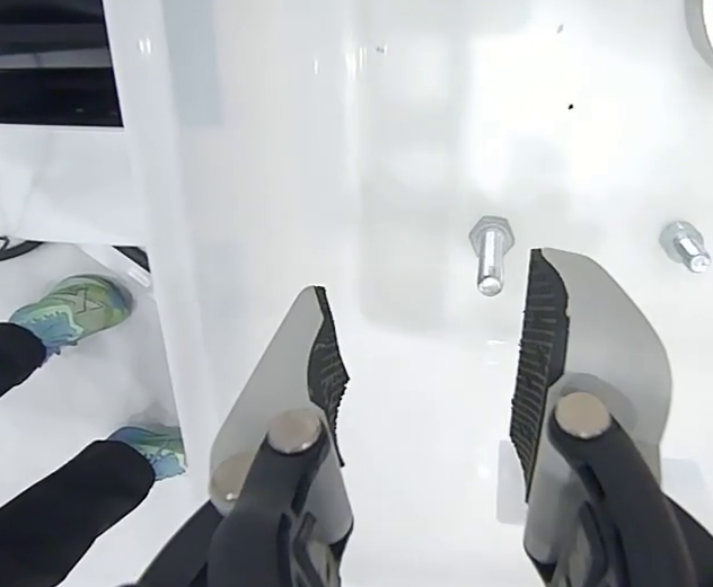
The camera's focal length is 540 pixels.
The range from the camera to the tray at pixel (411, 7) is 15.7 centimetres.
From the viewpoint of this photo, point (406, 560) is 26.9 centimetres away.
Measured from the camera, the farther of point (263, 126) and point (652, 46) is point (263, 126).
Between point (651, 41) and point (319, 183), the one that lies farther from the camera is point (319, 183).
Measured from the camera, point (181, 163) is 9.6 centimetres away.
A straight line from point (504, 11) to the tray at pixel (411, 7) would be 2.7 centimetres long.
